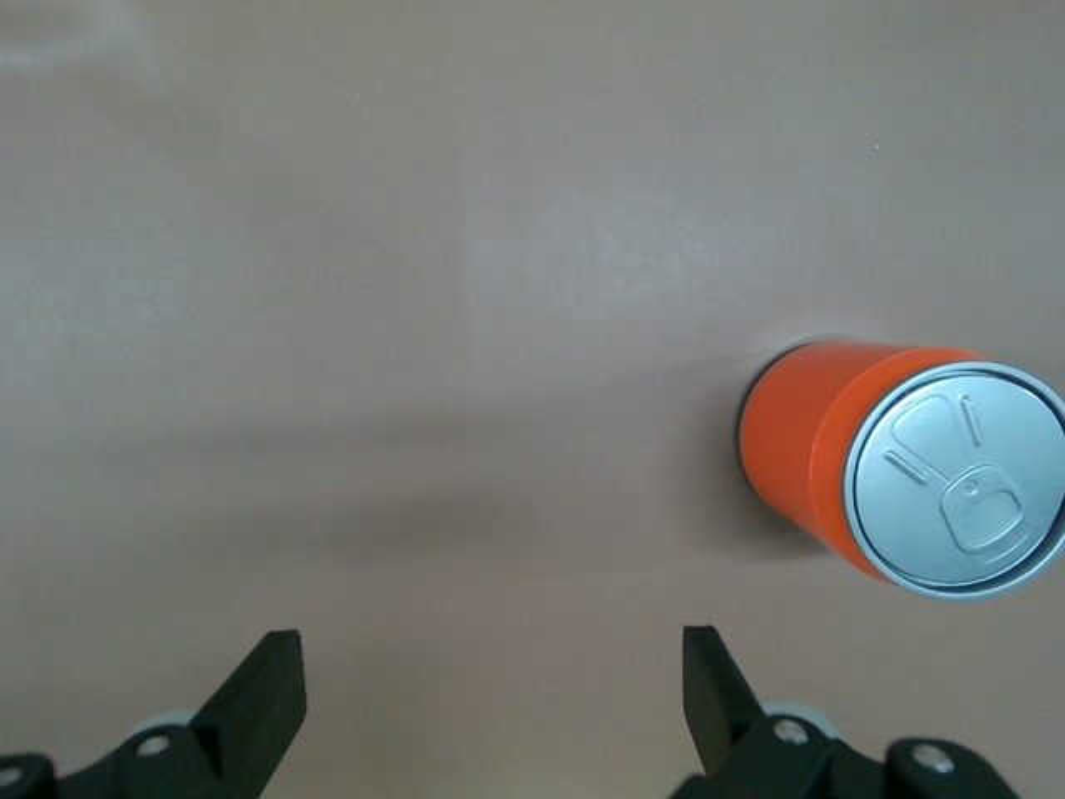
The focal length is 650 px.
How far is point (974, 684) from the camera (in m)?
0.668
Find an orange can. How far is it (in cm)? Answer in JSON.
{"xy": [911, 456], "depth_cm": 43.1}
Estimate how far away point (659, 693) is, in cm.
67.0
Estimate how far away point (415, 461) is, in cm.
63.8
